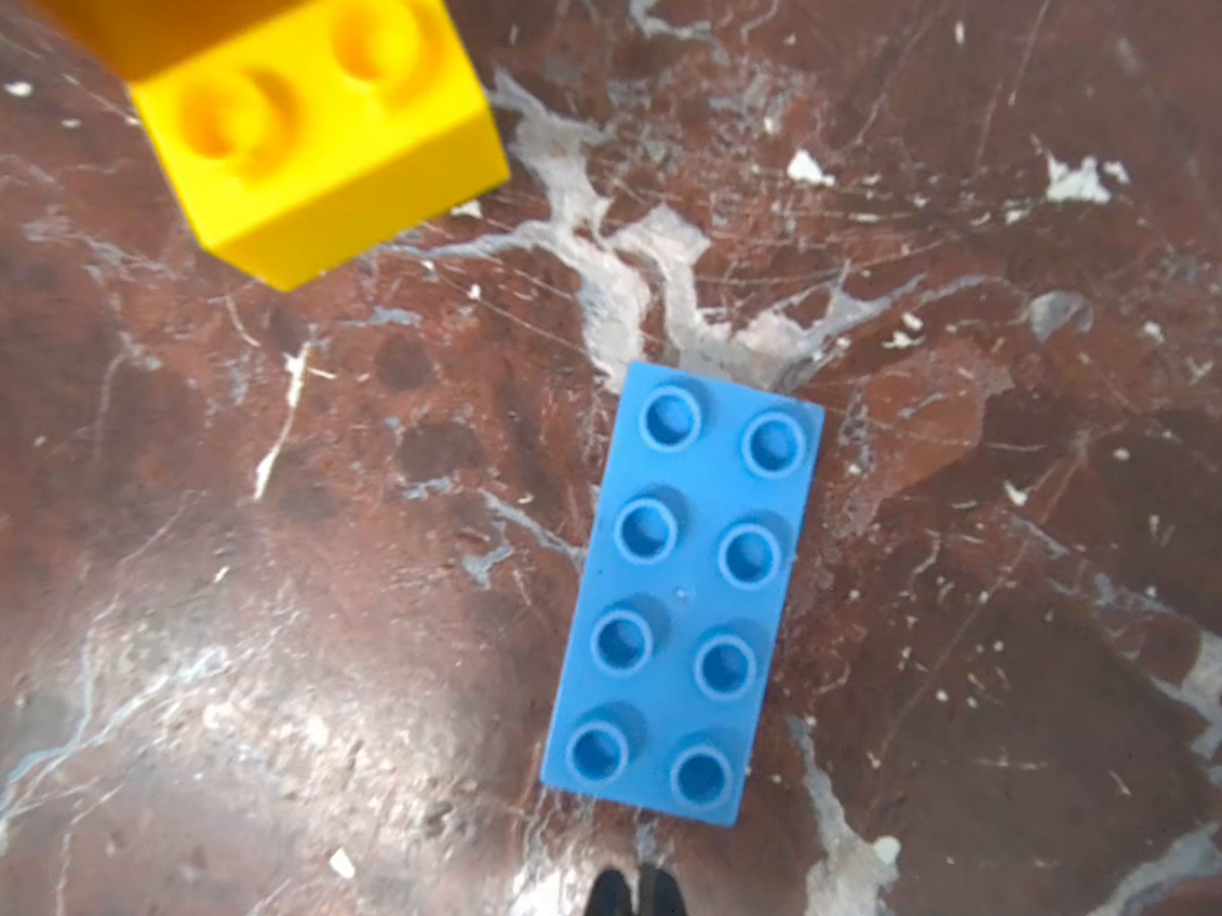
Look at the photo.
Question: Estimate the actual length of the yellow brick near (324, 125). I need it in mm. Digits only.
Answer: 32

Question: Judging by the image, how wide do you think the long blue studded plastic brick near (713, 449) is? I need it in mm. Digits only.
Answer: 31

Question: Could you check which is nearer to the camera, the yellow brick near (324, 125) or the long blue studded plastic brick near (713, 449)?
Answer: yellow brick

